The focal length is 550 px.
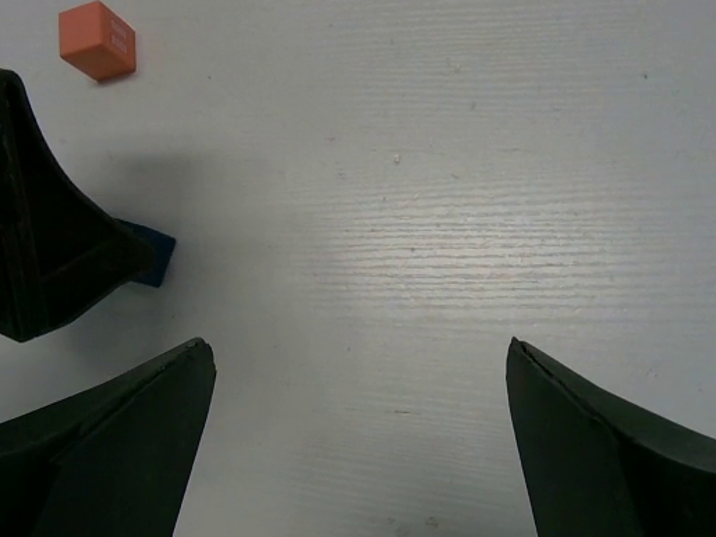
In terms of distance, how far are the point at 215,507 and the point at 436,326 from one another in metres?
0.15

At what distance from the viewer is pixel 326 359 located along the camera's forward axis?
27.8 centimetres

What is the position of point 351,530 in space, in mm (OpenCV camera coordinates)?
(-3, 127, 258)

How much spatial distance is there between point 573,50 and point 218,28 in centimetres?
20.5

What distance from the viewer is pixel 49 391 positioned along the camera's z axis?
0.33 meters

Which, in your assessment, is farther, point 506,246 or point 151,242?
point 151,242

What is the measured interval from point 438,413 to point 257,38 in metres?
0.24

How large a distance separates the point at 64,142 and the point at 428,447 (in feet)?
0.96

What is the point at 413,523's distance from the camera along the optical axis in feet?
0.82

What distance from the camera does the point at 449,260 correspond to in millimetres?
268

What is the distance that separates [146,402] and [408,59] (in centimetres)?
24.2

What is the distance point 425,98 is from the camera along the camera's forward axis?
0.29 meters

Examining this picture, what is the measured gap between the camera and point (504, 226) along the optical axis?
263mm

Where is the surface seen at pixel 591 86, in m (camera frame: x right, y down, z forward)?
(0.114, -0.088, 0.263)

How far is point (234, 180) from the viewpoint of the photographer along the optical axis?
0.31 metres

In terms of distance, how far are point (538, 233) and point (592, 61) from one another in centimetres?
9.0

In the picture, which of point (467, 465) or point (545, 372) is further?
point (467, 465)

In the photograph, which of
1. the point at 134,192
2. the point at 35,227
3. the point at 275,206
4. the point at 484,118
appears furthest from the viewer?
the point at 134,192

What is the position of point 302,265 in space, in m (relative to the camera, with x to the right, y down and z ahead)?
(-0.029, -0.002, 0.291)

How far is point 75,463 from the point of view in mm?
84

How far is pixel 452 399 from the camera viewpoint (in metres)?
0.26

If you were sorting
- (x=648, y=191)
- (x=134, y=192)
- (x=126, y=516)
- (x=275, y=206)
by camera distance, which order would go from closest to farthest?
(x=126, y=516), (x=648, y=191), (x=275, y=206), (x=134, y=192)

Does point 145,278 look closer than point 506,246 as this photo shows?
No
